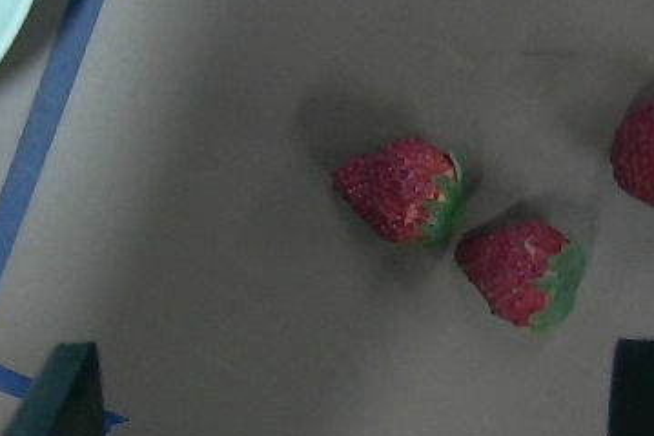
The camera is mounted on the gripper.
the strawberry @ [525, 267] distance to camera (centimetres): 24.2
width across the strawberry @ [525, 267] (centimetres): 3.7
